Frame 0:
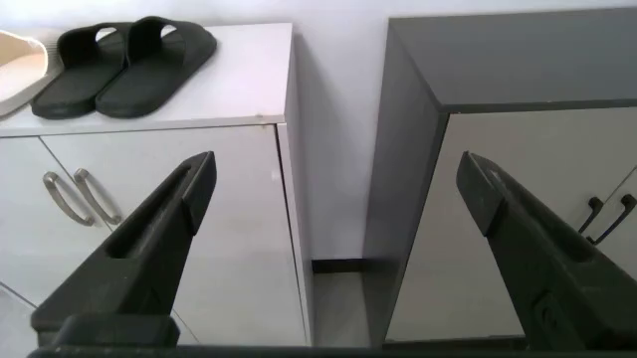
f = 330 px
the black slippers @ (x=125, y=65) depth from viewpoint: 46.3 centimetres
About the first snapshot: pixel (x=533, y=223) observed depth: 8.5 centimetres
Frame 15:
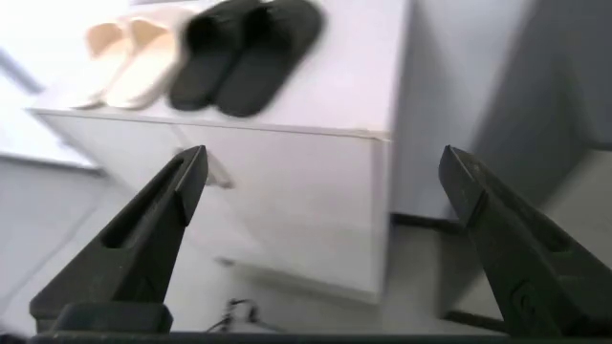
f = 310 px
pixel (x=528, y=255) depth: 7.5 centimetres
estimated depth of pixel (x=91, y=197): 134.5 centimetres
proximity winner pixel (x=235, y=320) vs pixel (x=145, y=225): Pixel (x=145, y=225)
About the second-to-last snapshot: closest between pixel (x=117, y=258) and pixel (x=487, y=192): Pixel (x=117, y=258)
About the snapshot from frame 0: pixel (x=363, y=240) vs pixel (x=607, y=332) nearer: Pixel (x=607, y=332)
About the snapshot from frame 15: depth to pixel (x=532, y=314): 7.4 centimetres
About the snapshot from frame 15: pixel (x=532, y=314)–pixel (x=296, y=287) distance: 107.3 centimetres
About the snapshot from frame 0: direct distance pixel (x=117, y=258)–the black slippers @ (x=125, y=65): 48.3 centimetres
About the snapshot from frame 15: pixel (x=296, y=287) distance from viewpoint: 107.9 centimetres
